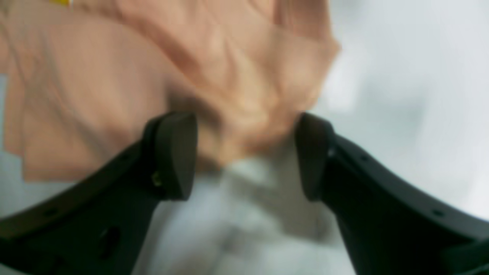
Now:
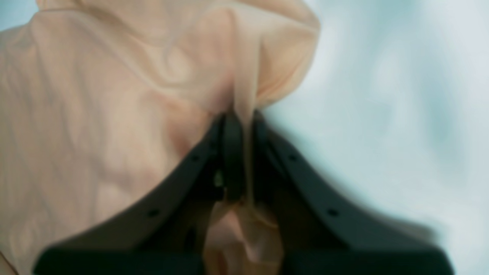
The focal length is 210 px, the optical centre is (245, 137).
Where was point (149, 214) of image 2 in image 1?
on the gripper
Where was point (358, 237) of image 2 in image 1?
on the gripper
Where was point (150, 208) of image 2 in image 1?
on the gripper
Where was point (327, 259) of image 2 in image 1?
on the gripper
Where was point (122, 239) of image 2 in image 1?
on the gripper
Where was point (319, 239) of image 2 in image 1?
on the gripper
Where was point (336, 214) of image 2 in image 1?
on the gripper
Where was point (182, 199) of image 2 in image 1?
on the gripper
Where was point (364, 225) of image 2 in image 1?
on the gripper
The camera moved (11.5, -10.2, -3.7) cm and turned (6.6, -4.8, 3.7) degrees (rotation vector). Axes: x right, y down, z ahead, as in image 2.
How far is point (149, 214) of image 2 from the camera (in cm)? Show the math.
In image 1: it moves with the camera, so can't triangulate
Estimated depth ≈ 5.8 cm
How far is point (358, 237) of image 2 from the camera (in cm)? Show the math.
In image 1: it moves with the camera, so can't triangulate
Estimated depth ≈ 5.0 cm
